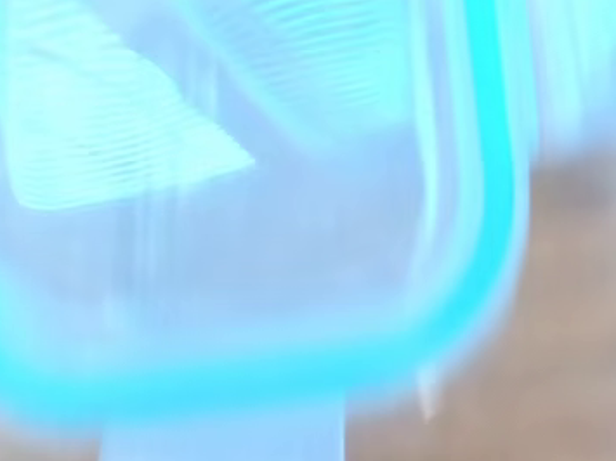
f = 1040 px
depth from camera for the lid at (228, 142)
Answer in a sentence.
Seen from the camera, the lid at (228, 142) lies at a depth of 279 mm.
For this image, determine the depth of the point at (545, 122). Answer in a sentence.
In this image, the depth of the point at (545, 122) is roughly 262 mm.
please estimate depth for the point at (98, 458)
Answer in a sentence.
In this image, the depth of the point at (98, 458) is roughly 273 mm.
